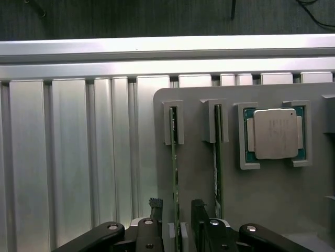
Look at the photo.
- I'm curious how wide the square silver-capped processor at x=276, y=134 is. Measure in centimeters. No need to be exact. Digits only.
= 4
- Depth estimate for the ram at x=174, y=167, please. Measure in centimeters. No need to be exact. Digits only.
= 17
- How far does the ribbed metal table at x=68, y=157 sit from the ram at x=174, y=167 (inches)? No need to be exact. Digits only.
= 4
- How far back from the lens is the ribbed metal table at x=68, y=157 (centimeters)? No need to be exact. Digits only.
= 19
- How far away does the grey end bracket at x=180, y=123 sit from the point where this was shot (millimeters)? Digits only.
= 166
